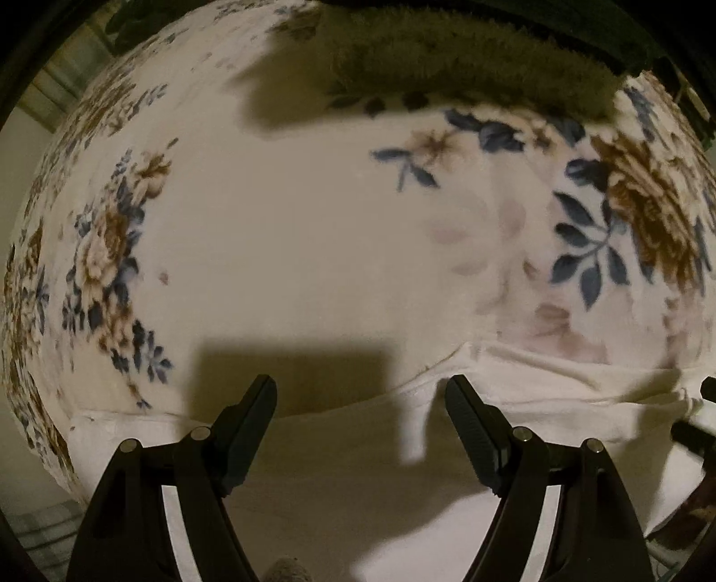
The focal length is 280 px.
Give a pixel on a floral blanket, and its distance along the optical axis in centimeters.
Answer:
(277, 233), 16.3 centimeters

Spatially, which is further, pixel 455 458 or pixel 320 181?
pixel 320 181

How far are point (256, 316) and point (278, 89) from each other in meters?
0.20

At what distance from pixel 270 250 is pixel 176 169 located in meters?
0.14

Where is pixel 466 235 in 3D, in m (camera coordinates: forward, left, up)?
(0.152, -0.064, 0.033)

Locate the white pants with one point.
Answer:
(358,457)

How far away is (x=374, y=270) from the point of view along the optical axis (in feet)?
0.51

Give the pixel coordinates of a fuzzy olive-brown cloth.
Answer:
(470, 58)

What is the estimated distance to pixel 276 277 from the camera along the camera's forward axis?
0.524ft

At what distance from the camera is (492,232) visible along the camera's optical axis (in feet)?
0.49

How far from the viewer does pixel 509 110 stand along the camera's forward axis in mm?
166

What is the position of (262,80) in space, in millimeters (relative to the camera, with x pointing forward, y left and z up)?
(204, 96, 212)

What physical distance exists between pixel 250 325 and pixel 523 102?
277 mm

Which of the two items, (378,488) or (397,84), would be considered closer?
(378,488)

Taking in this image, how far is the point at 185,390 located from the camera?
0.15 metres

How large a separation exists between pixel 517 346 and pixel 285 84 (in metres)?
0.28

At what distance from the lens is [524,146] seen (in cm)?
15.9

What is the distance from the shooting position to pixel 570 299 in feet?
0.45

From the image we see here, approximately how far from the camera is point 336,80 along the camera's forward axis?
7.39 inches

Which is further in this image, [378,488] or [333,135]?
[333,135]
